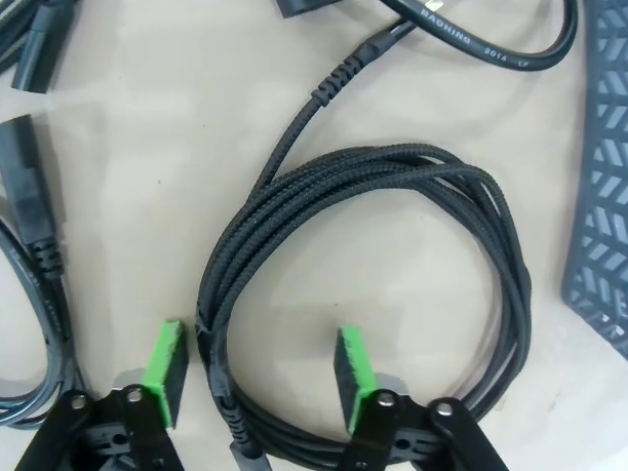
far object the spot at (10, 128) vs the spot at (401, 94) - The spot at (401, 94)
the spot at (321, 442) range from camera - 6.5 in
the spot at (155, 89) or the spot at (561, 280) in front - The spot at (155, 89)
